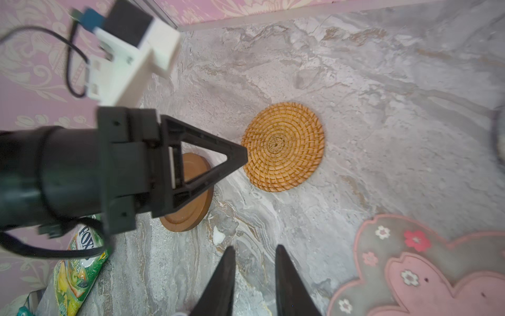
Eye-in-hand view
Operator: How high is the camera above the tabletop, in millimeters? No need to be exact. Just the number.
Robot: 196
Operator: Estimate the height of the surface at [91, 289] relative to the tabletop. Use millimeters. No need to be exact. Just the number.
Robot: 0
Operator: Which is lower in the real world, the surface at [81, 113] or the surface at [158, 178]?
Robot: surface at [81, 113]
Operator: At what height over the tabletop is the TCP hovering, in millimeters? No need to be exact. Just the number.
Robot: 103
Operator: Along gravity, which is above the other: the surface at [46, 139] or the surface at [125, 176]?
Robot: surface at [46, 139]
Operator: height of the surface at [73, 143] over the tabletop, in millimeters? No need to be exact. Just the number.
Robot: 161
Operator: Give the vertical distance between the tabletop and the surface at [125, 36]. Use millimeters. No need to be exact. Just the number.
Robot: 159
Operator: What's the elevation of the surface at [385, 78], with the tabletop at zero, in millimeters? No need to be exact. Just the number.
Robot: 0
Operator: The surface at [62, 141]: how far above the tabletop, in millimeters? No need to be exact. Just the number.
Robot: 165
